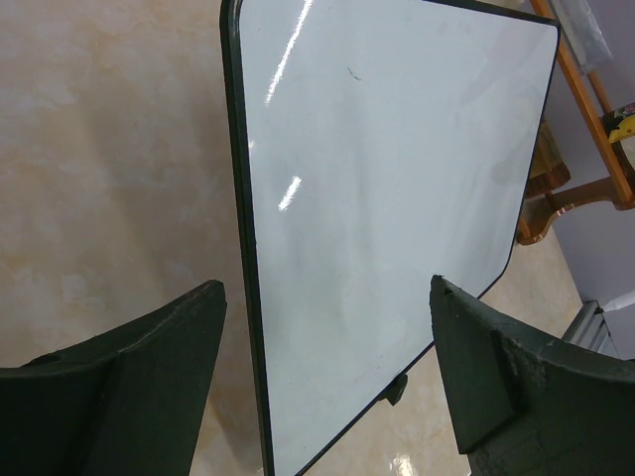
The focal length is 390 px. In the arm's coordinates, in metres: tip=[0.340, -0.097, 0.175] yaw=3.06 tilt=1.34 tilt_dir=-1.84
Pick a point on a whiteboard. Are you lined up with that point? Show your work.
Whiteboard: at (384, 116)
Going straight down, the gripper lands at: (260, 311)
Error right in the image: about 0.044 m
Error up in the image: about 0.107 m
Image right, in the arm's axes = (cos(yaw), sin(yaw)) = (cos(3.06), sin(3.06)) = (-0.997, 0.082)
Image up, in the arm's axes = (-sin(yaw), cos(yaw)) = (-0.082, -0.997)
Move = error right * image right + error up * image up = 0.044 * (-0.997, 0.082) + 0.107 * (-0.082, -0.997) = (-0.053, -0.103) m
Target = tip + move = (0.340, -0.097) + (-0.053, -0.103) = (0.287, -0.200) m
Distance to move = sqrt((-0.053)^2 + (-0.103)^2) = 0.116 m
Lined up (within 0.02 m)? 0.116 >= 0.02, so no
